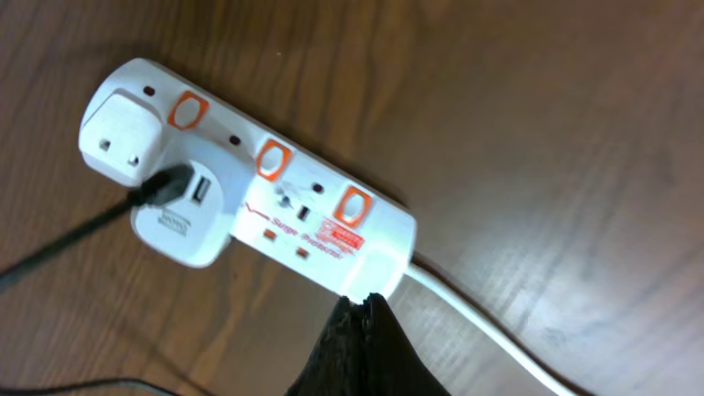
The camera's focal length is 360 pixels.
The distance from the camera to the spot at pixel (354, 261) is 0.211 metres.
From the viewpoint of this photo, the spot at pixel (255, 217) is 0.207 metres away.
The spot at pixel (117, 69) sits 0.198 metres from the camera.
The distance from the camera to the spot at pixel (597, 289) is 0.237 metres.
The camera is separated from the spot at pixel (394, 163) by 0.225 metres.
